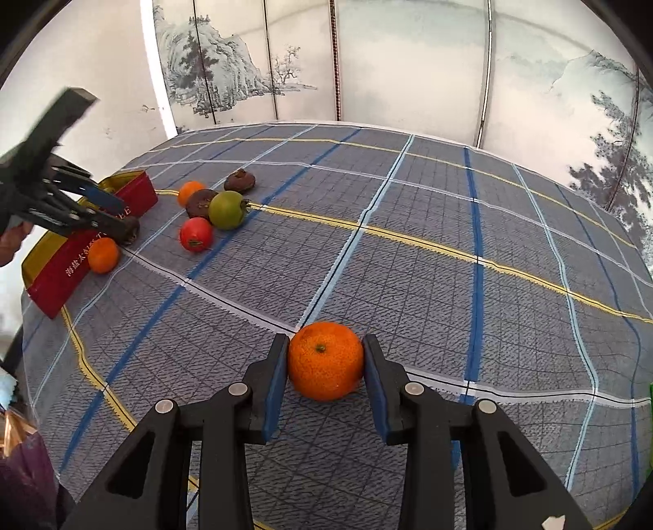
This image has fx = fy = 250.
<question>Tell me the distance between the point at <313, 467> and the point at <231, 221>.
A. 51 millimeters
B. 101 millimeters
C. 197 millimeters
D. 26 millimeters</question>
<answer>C</answer>
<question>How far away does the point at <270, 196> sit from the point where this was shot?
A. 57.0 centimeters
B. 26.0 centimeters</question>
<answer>B</answer>
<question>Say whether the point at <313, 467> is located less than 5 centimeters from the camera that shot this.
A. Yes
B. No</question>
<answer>B</answer>
